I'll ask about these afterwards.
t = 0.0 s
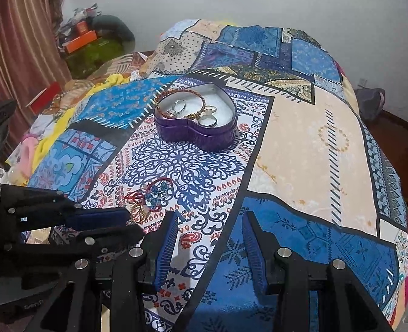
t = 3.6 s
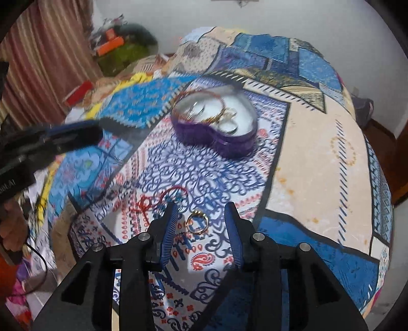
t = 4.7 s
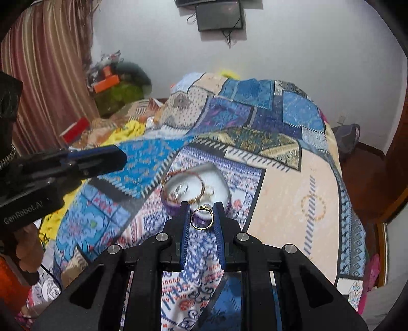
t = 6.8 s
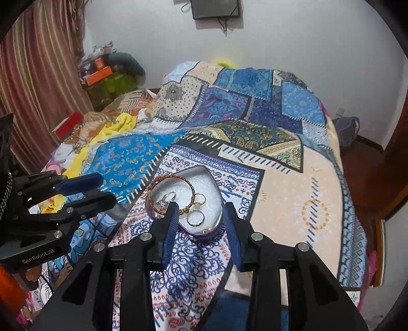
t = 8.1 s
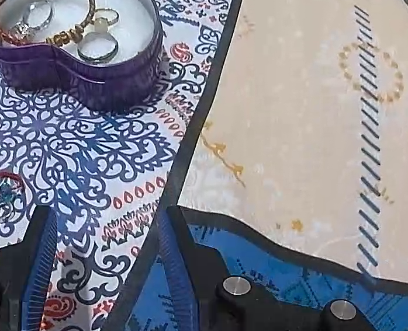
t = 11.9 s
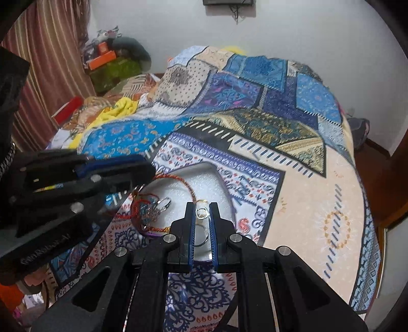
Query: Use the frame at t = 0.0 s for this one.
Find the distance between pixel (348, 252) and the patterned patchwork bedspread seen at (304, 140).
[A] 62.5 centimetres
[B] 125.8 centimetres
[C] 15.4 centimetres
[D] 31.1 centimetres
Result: C
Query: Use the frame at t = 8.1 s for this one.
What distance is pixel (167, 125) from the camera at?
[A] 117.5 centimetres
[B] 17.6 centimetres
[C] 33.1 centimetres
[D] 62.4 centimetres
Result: B
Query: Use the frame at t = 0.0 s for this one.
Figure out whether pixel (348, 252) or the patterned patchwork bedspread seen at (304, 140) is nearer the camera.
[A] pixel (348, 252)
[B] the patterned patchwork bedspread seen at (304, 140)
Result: A
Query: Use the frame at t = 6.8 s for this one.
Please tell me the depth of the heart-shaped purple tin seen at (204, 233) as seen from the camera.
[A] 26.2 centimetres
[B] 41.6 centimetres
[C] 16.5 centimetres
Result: C
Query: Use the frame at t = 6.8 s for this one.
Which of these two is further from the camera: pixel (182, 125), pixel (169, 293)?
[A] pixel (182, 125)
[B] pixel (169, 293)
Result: A
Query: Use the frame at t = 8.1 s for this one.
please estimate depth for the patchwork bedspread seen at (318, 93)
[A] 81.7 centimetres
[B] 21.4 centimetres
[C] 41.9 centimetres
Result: B
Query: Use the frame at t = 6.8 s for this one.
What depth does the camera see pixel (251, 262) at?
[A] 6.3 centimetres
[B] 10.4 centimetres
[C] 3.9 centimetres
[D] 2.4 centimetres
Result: A
